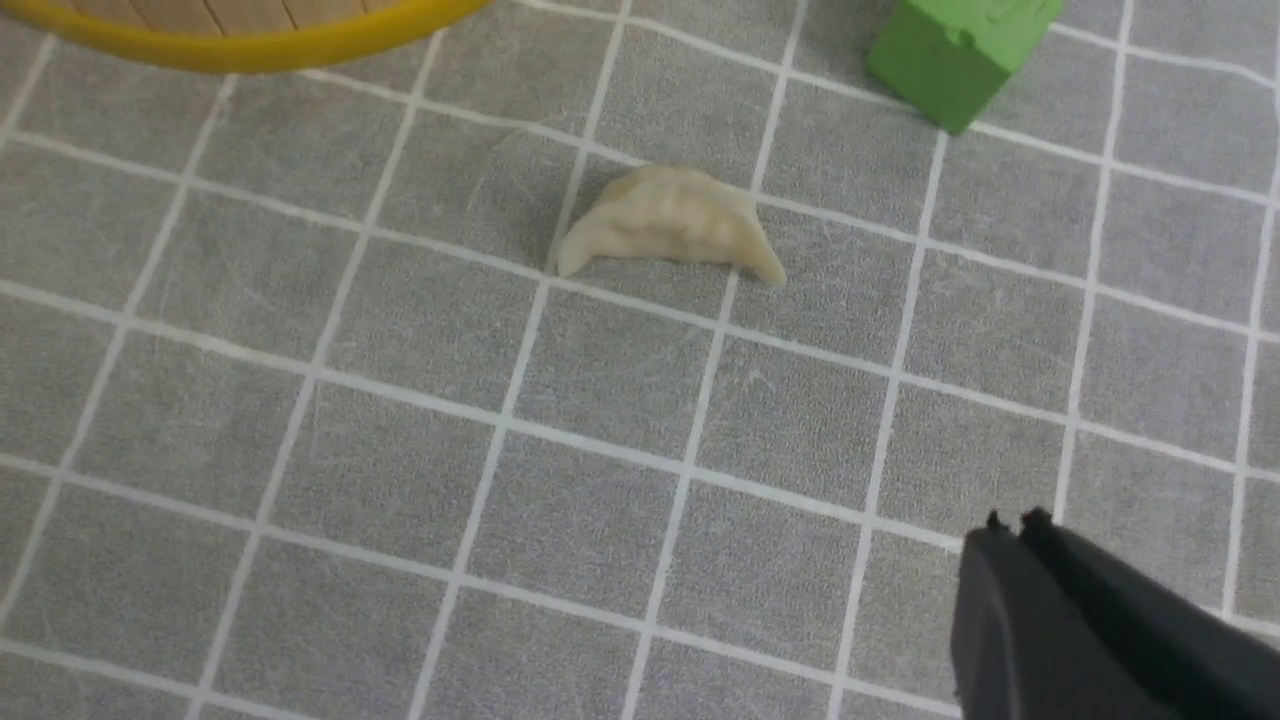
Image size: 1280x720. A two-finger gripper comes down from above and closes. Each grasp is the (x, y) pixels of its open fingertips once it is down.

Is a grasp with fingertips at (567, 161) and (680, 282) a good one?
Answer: No

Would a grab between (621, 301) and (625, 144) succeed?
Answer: Yes

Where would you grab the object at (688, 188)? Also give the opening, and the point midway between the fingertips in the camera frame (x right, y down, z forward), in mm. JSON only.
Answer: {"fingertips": [[671, 294], [677, 153]], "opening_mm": 40, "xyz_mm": [4, -41, 240]}

